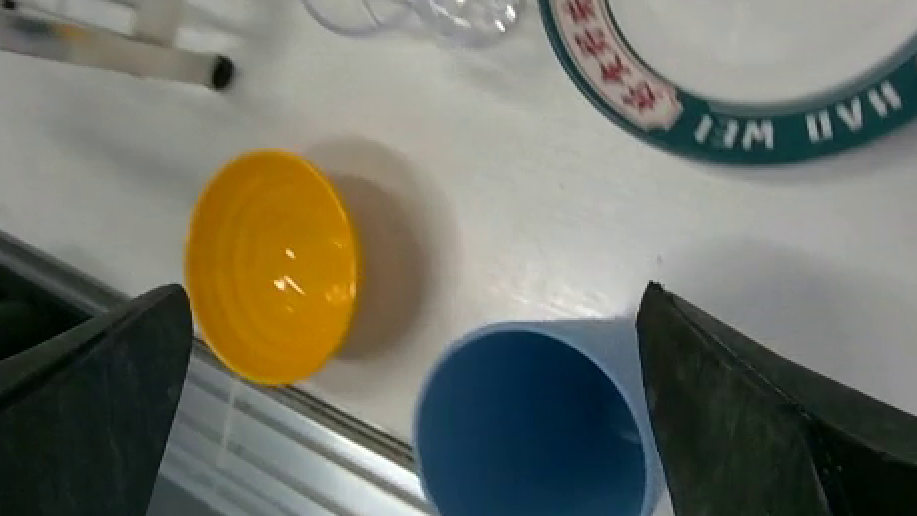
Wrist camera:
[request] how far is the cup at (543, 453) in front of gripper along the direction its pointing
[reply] Around 4.8 cm.
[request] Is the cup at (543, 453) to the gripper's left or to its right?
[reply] Right.
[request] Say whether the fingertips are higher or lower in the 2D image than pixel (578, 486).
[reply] Higher.
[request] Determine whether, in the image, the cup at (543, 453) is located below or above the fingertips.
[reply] Below.
